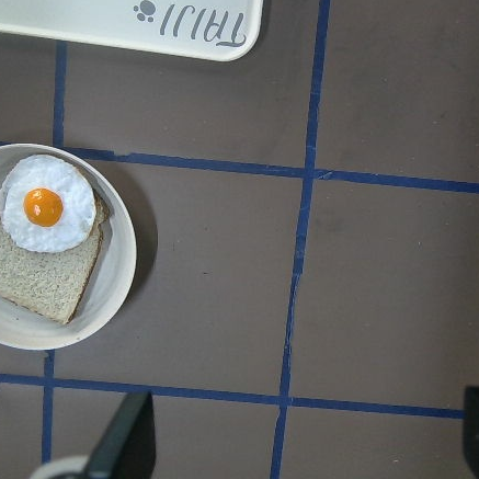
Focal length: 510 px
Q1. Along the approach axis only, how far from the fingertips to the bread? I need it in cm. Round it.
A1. 33

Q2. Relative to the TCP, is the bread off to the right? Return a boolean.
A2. False

